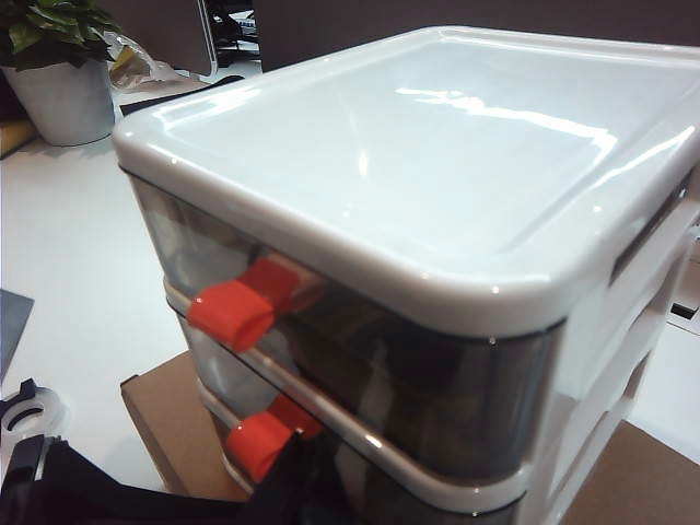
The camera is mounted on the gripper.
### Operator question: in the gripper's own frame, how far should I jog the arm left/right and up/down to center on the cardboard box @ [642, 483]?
right by 126 millimeters / down by 104 millimeters

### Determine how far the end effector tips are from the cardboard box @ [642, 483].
about 177 millimeters

